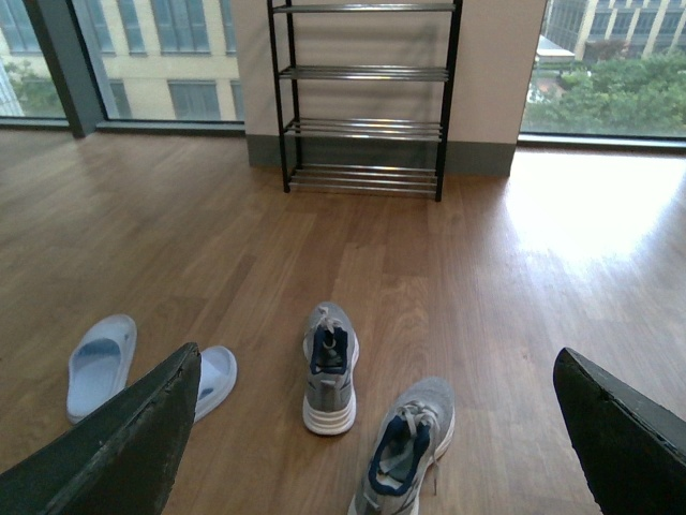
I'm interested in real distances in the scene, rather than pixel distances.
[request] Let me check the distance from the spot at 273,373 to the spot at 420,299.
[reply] 34.6 cm
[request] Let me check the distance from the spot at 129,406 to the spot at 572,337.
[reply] 88.0 cm
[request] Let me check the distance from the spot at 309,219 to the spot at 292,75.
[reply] 48.8 cm
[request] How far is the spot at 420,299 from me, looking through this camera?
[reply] 90.3 cm
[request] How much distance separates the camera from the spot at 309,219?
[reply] 122.5 cm
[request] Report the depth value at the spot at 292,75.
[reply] 134.6 cm
